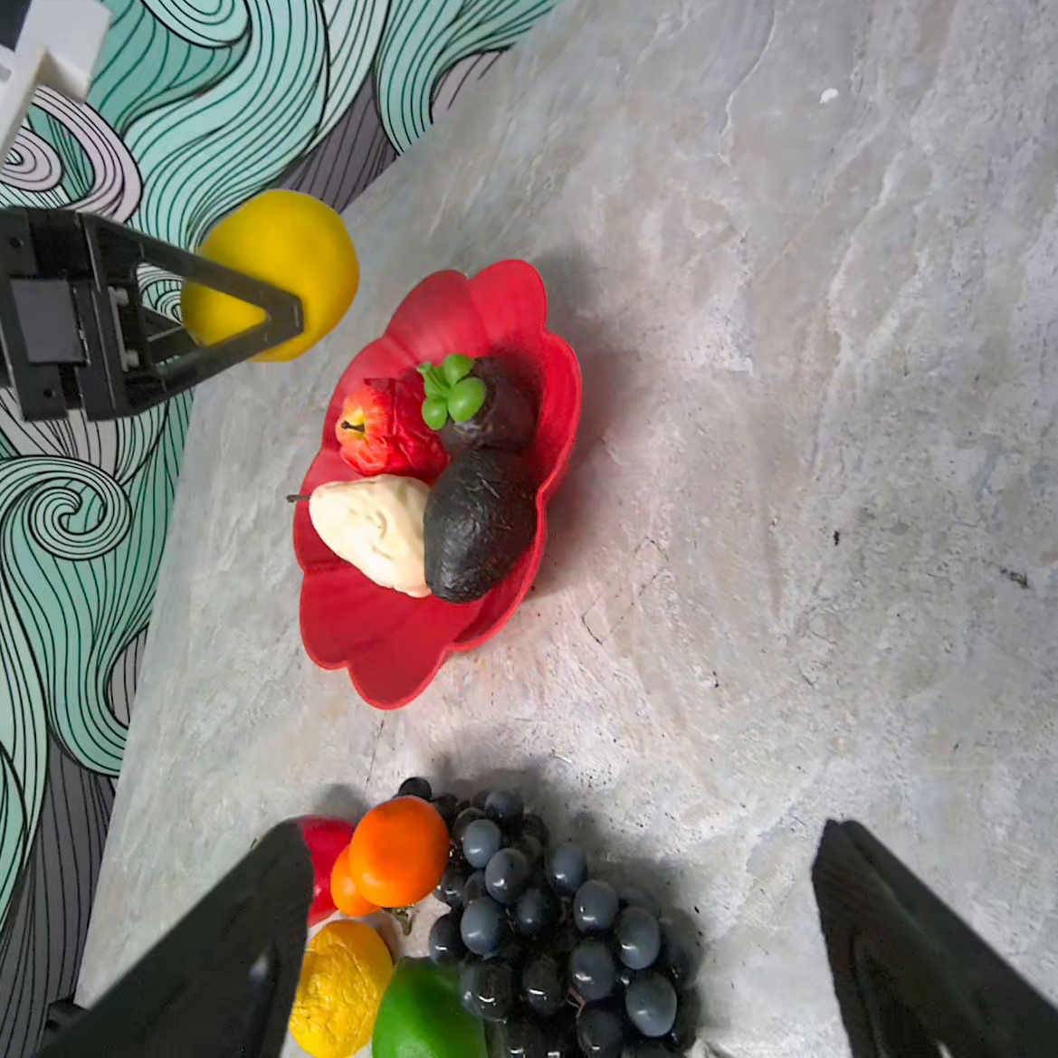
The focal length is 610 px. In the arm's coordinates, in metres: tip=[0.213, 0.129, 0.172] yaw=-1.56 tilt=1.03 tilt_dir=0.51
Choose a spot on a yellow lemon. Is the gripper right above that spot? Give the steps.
Yellow lemon: pixel (279, 237)
Where the gripper would land: (851, 804)
Error right in the image ≈ -0.155 m
Error up in the image ≈ 0.212 m
Image right, in the arm's axes = (cos(yaw), sin(yaw)) = (cos(-1.56), sin(-1.56)) = (0.011, -1.000)
Image up, in the arm's axes = (-sin(yaw), cos(yaw)) = (1.000, 0.011)
Move = error right · image right + error up · image up = -0.155 · (0.011, -1.000) + 0.212 · (1.000, 0.011) = (0.210, 0.157) m
Target = tip + move = (0.213, 0.129) + (0.210, 0.157) = (0.423, 0.286) m
Distance to move = √(0.210² + 0.157²) = 0.262 m
Lined up (within 0.02 m)? 0.262 ≥ 0.02, so no
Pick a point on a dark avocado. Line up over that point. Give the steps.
Dark avocado: pixel (478, 531)
Where the gripper would land: (851, 804)
Error right in the image ≈ -0.148 m
Error up in the image ≈ 0.117 m
Image right, in the arm's axes = (cos(yaw), sin(yaw)) = (cos(-1.56), sin(-1.56)) = (0.011, -1.000)
Image up, in the arm's axes = (-sin(yaw), cos(yaw)) = (1.000, 0.011)
Move = error right · image right + error up · image up = -0.148 · (0.011, -1.000) + 0.117 · (1.000, 0.011) = (0.115, 0.149) m
Target = tip + move = (0.213, 0.129) + (0.115, 0.149) = (0.328, 0.278) m
Distance to move = √(0.115² + 0.149²) = 0.188 m
Lined up to begin with (within 0.02 m)? 0.188 ≥ 0.02, so no
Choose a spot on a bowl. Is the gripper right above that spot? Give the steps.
Bowl: pixel (376, 633)
Where the gripper would land: (851, 804)
Error right in the image ≈ -0.258 m
Error up in the image ≈ 0.085 m
Image right, in the arm's axes = (cos(yaw), sin(yaw)) = (cos(-1.56), sin(-1.56)) = (0.011, -1.000)
Image up, in the arm's axes = (-sin(yaw), cos(yaw)) = (1.000, 0.011)
Move = error right · image right + error up · image up = -0.258 · (0.011, -1.000) + 0.085 · (1.000, 0.011) = (0.082, 0.259) m
Target = tip + move = (0.213, 0.129) + (0.082, 0.259) = (0.295, 0.388) m
Distance to move = √(0.082² + 0.259²) = 0.272 m
Lined up (within 0.02 m)? 0.272 ≥ 0.02, so no
